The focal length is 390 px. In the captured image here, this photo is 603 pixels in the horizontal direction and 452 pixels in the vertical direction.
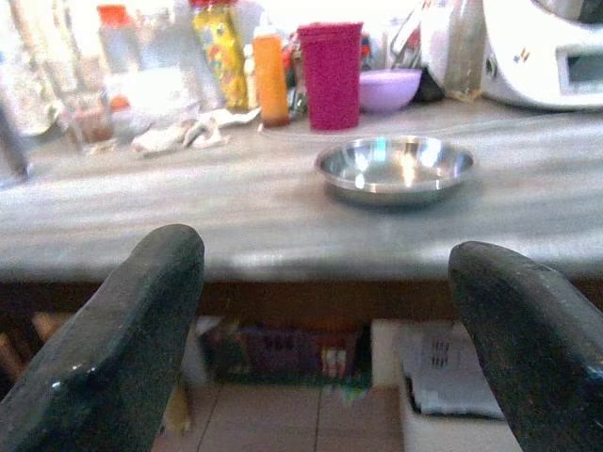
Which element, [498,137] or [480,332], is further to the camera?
[498,137]

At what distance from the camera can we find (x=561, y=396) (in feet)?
0.200

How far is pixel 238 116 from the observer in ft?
2.446

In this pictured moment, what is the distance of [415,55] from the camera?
0.783 meters

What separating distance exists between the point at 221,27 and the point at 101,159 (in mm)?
386

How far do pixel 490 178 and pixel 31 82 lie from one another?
1.046 meters

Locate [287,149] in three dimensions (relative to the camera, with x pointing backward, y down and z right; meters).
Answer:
(-0.557, -0.110, -0.023)

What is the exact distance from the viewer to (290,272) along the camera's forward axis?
11.40 inches

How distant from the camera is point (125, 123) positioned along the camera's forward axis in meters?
0.671

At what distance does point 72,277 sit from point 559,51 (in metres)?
0.719

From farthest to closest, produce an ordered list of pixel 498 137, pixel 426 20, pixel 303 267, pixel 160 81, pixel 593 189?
1. pixel 160 81
2. pixel 426 20
3. pixel 498 137
4. pixel 593 189
5. pixel 303 267

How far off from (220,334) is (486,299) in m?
0.978

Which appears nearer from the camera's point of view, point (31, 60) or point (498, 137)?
point (498, 137)

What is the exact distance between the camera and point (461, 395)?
684mm

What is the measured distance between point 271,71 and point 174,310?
2.057 ft

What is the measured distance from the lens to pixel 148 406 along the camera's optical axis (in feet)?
0.229

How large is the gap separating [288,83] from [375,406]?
2.638ft

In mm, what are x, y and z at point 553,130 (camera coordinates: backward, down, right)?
(-520, -130, 348)

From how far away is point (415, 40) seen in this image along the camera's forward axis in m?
0.770

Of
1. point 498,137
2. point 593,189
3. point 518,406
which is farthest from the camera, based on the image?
point 498,137

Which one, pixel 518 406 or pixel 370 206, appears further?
pixel 370 206

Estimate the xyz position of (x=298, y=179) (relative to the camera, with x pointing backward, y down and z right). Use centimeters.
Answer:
(-43.6, -5.1, -0.6)

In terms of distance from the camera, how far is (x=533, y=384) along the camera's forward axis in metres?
0.067
